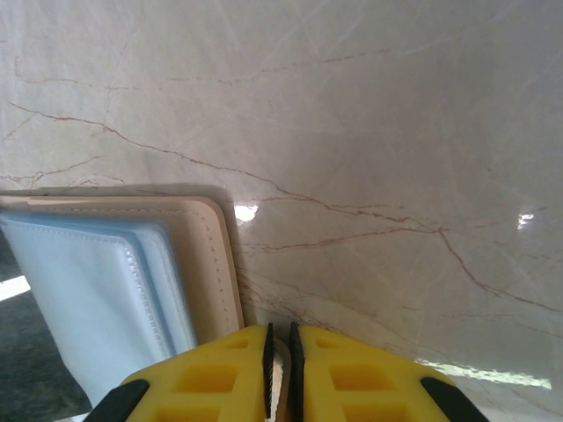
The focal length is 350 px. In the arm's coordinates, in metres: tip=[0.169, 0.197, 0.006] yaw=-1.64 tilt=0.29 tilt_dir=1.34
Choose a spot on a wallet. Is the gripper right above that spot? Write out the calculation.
Wallet: pixel (218, 264)
Spot straight below the gripper: (282, 342)
Gap right in the image ≈ -0.015 m
Gap up in the image ≈ 0.024 m
Image right, in the arm's axes = (cos(yaw), sin(yaw)) = (cos(-1.64), sin(-1.64)) = (-0.069, -0.998)
Image up, in the arm's axes = (-sin(yaw), cos(yaw)) = (0.998, -0.069)
Move = gap right · image right + gap up · image up = -0.015 · (-0.069, -0.998) + 0.024 · (0.998, -0.069) = (0.025, 0.013) m
Target = tip + move = (0.169, 0.197) + (0.025, 0.013) = (0.194, 0.210) m
Distance to move = √(0.025² + 0.013²) = 0.028 m
Lined up (within 0.02 m)? 0.028 ≥ 0.02, so no
